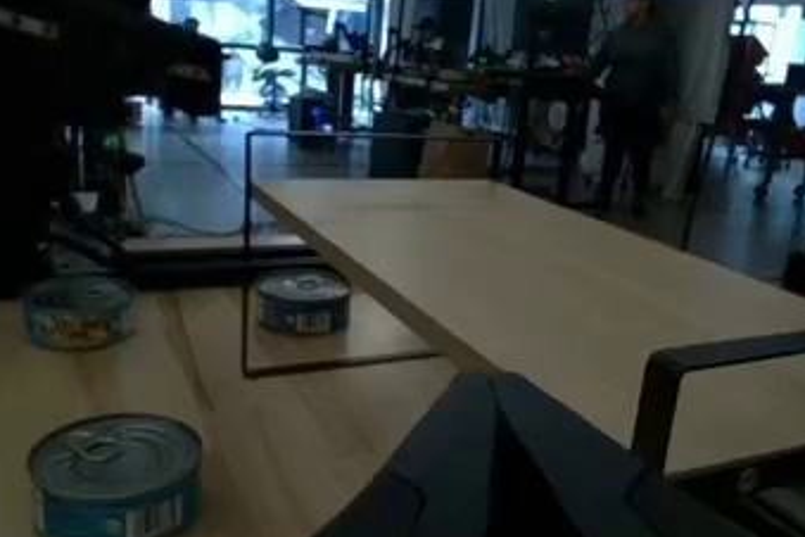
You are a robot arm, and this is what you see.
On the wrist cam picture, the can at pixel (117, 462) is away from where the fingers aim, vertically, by 7 inches down.
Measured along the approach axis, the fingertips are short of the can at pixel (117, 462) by 9 inches.
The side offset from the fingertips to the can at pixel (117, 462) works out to 6 inches left.
